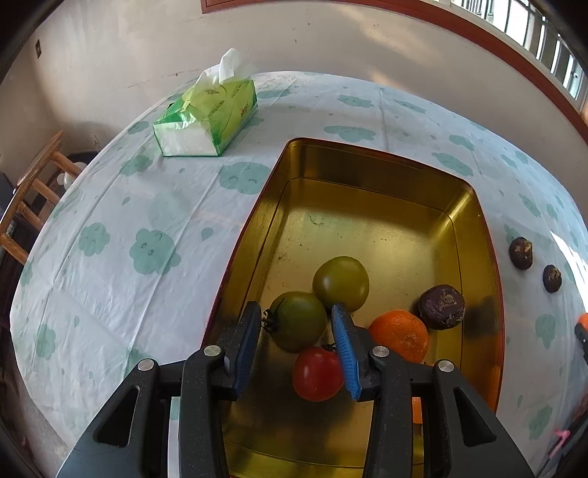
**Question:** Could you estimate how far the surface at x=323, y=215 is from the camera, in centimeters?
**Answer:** 19 centimeters.

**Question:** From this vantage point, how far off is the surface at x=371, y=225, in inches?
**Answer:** 7 inches.

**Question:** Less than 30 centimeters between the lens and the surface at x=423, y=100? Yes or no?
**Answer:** No.

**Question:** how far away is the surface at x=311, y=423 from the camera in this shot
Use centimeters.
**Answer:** 11 centimeters.

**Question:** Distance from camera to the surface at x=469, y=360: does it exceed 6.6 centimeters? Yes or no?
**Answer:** Yes.

